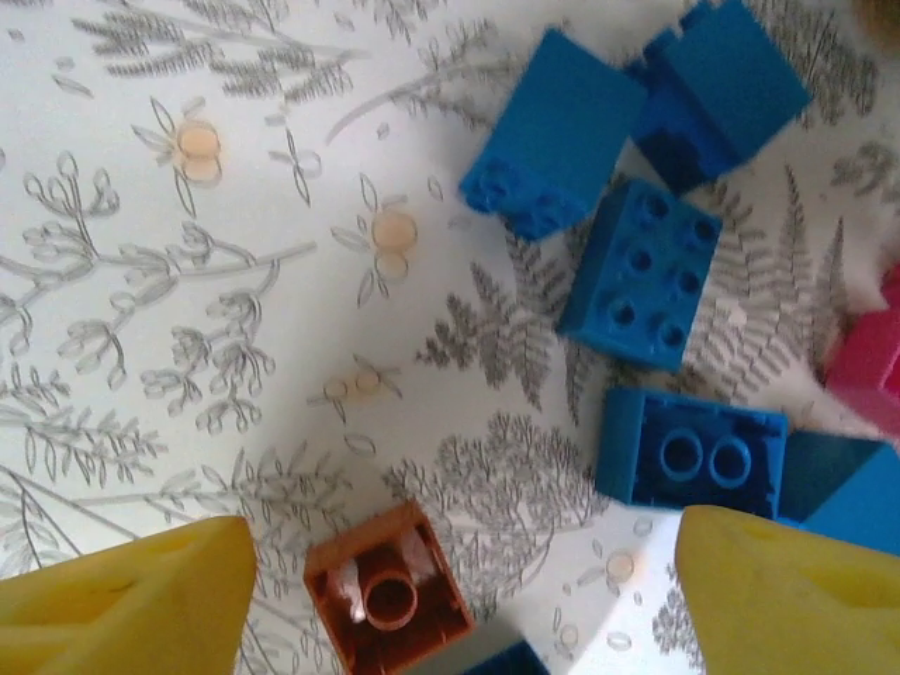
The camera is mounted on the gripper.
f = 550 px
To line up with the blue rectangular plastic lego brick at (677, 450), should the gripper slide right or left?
Right
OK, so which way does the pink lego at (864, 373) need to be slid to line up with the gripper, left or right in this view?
Left
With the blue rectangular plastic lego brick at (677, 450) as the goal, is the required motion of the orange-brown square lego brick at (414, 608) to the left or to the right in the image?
Right
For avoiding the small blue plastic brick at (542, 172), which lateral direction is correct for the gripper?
Left
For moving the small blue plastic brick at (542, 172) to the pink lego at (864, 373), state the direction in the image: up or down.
Down
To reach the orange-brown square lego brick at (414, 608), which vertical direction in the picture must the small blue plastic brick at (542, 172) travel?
Down
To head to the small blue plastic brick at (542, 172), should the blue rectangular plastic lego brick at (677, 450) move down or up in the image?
Up
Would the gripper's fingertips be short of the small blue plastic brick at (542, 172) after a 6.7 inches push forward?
No
